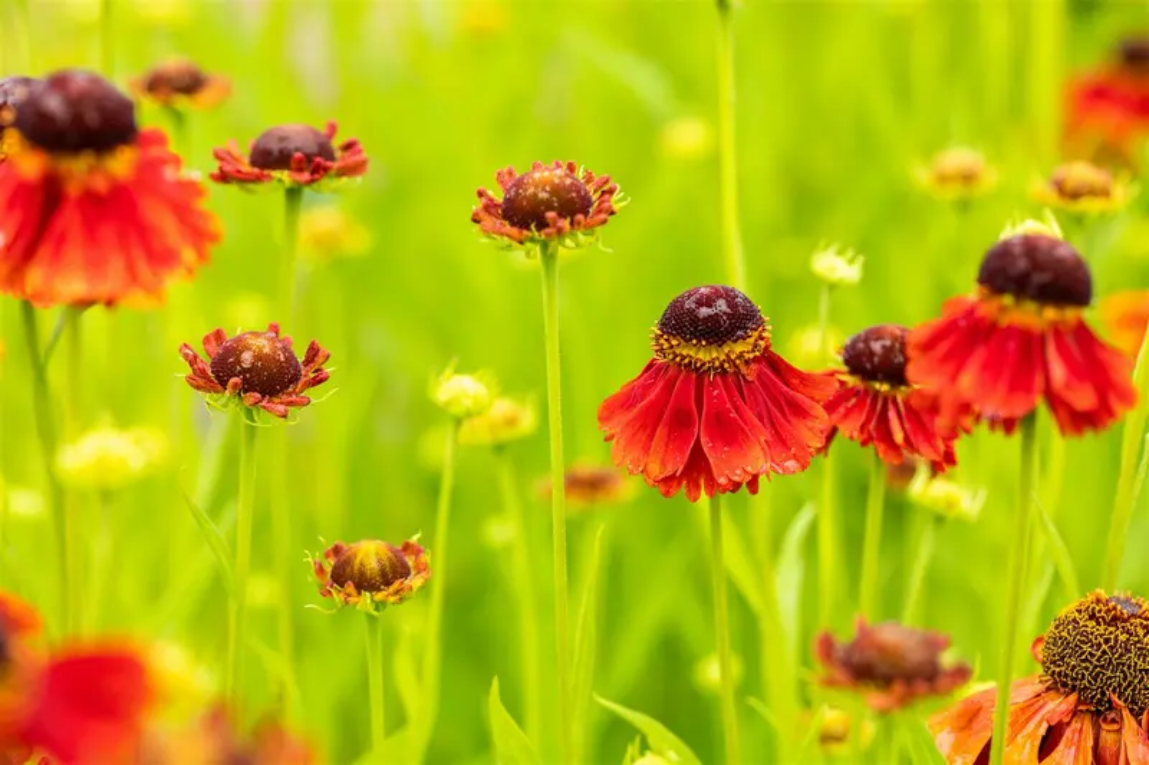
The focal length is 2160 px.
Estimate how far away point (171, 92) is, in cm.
55.7
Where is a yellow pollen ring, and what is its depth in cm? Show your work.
Position in the image: (710, 350)
Endpoints: (655, 352), (769, 348)
Apparent span = sqrt((769 - 655)^2 + (352 - 348)^2) = 114 px
True span ≈ 2.2 cm
Depth = focal length * true span / apparent span = 2160 * 2.2 / 114 = 41.7 cm
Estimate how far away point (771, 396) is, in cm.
40.9
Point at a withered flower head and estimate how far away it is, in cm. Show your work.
Position in the image: (891, 665)
Endpoints: (817, 658), (971, 672)
Apparent span = sqrt((971 - 817)^2 + (672 - 658)^2) = 155 px
True span ≈ 2.4 cm
Depth = focal length * true span / apparent span = 2160 * 2.4 / 155 = 33.4 cm
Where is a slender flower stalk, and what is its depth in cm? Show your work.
Position in the image: (724, 635)
Endpoints: (715, 494), (733, 764)
Apparent span = sqrt((733 - 715)^2 + (764 - 494)^2) = 271 px
True span ≈ 5.1 cm
Depth = focal length * true span / apparent span = 2160 * 5.1 / 271 = 40.6 cm
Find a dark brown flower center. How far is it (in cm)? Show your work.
Position in the image: (76, 114)
Endpoints: (17, 111), (134, 118)
Apparent span = sqrt((134 - 17)^2 + (118 - 111)^2) = 117 px
True span ≈ 1.8 cm
Depth = focal length * true span / apparent span = 2160 * 1.8 / 117 = 33.2 cm
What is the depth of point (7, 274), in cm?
35.2
